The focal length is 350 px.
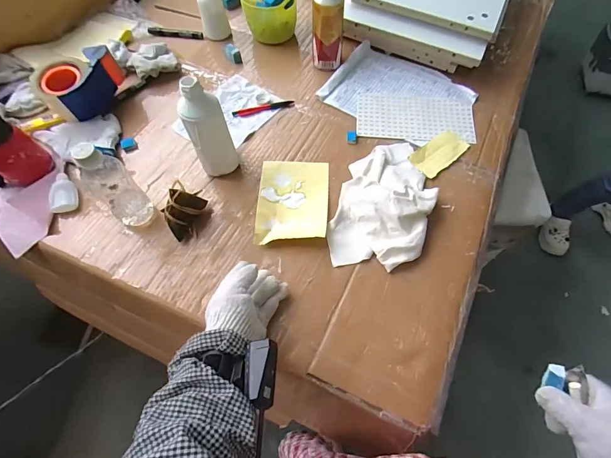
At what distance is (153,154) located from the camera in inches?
27.94

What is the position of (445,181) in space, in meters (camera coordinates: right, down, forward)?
(0.268, -0.090, 0.644)

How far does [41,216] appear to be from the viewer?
2.072 ft

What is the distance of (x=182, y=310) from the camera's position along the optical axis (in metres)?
0.561

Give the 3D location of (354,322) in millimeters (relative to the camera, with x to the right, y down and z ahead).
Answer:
(76, 144, 531)

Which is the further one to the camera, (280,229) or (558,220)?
(558,220)

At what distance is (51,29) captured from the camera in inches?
35.33

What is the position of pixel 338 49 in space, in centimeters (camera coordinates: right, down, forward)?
(7.7, -39.8, 77.3)

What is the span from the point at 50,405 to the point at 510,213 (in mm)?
1615

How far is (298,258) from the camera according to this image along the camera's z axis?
58.5 centimetres

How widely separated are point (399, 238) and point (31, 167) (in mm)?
650

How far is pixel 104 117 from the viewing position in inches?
29.43

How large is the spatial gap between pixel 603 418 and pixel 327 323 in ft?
1.128

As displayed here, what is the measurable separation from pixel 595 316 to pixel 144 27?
6.585 feet

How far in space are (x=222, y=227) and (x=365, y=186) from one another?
0.258 meters

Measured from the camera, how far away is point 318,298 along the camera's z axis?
551 mm

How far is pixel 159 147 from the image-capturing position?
71.9 centimetres

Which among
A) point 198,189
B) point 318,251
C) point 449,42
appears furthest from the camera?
point 449,42

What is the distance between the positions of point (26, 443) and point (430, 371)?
1378 millimetres

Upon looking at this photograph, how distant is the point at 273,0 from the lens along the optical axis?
0.801 metres

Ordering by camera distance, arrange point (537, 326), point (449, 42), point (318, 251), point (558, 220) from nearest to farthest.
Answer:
point (318, 251) → point (449, 42) → point (537, 326) → point (558, 220)

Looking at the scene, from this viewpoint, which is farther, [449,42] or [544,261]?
[544,261]

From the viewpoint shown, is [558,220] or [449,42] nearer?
[449,42]
